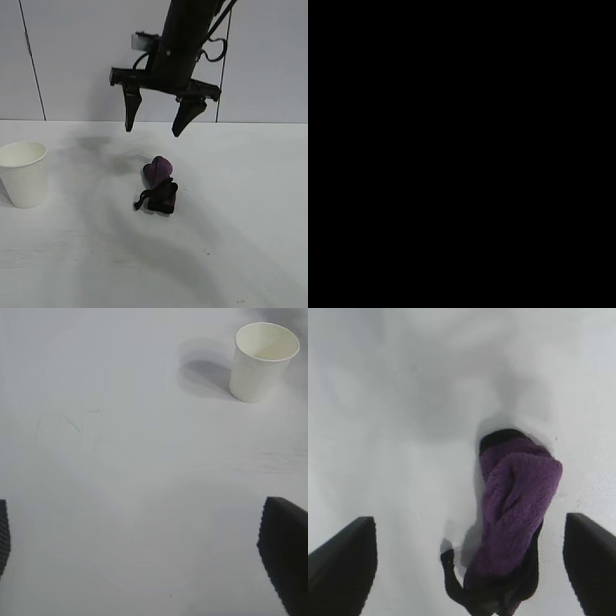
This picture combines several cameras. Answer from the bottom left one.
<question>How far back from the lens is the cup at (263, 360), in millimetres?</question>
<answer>Approx. 419 mm.</answer>
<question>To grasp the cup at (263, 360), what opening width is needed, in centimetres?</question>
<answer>Approx. 6.9 cm.</answer>
